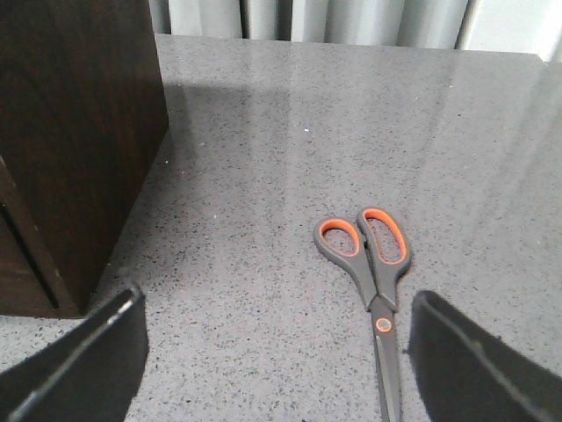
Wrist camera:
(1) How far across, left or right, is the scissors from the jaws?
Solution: About 7.3 centimetres to the right, I think.
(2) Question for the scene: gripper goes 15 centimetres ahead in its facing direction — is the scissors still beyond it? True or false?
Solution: true
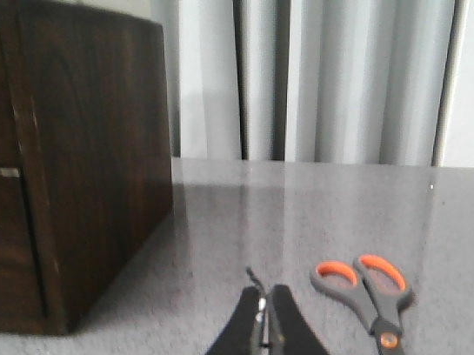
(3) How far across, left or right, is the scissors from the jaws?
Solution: About 8.3 centimetres to the right, I think.
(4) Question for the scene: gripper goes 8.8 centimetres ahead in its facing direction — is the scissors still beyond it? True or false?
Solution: true
